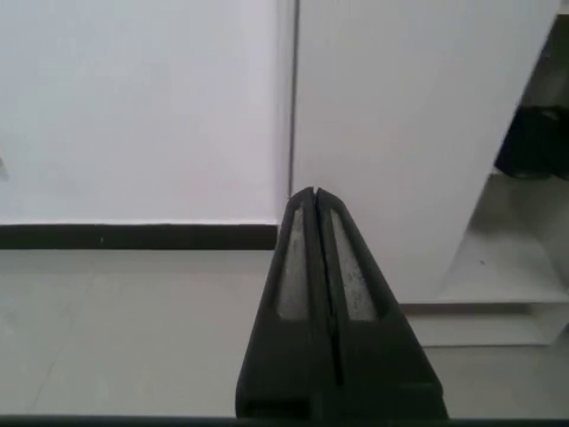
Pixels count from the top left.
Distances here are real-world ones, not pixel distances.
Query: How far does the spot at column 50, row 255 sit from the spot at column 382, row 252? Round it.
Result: I'd say 60 cm.
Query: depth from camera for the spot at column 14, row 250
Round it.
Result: Looks like 70 cm.
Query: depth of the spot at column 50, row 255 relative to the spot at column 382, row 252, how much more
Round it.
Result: My estimate is 23 cm.
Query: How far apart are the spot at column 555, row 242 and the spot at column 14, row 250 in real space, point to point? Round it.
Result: 92 cm
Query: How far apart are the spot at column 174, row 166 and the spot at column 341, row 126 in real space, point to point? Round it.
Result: Roughly 35 cm in a straight line.
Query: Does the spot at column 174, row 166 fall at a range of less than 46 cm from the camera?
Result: no
